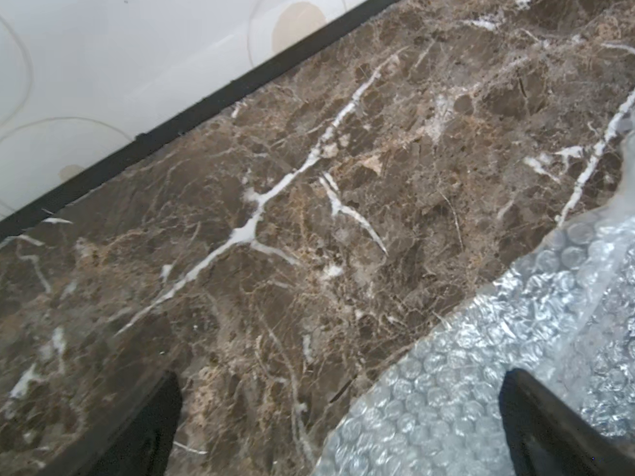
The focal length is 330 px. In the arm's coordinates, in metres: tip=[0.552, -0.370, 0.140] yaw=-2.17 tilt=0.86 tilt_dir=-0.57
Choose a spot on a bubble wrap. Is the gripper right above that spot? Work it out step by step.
Bubble wrap: pixel (602, 313)
Going straight down, the gripper lands at: (345, 365)
Gap right in the picture ≈ 0.161 m
Gap up in the picture ≈ 0.026 m
Picture right, in the arm's axes = (cos(yaw), sin(yaw)) = (cos(-2.17), sin(-2.17)) = (-0.564, -0.826)
Picture up, in the arm's axes = (-sin(yaw), cos(yaw)) = (0.826, -0.564)
Move = gap right * picture right + gap up * picture up = 0.161 * (-0.564, -0.826) + 0.026 * (0.826, -0.564) = (-0.069, -0.148) m
New position = tip + move = (0.552, -0.370) + (-0.069, -0.148) = (0.483, -0.518) m
Length of the move = sqrt((-0.069)^2 + (-0.148)^2) = 0.163 m
Lined up (within 0.02 m)? 0.163 >= 0.02, so no
